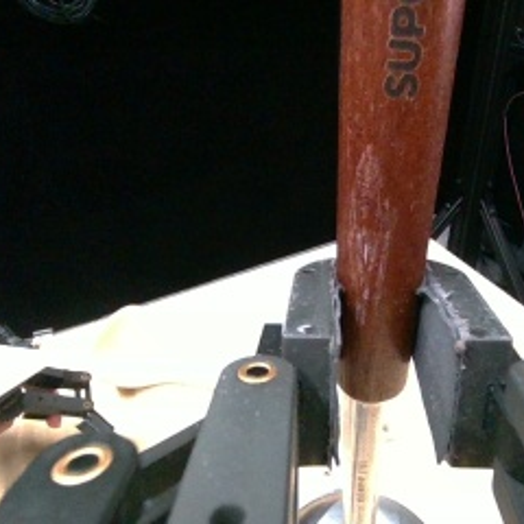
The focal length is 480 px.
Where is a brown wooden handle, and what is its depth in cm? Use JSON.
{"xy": [402, 36], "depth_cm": 6.6}
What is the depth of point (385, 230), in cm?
8.1
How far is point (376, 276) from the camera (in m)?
0.086
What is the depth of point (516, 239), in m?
1.503
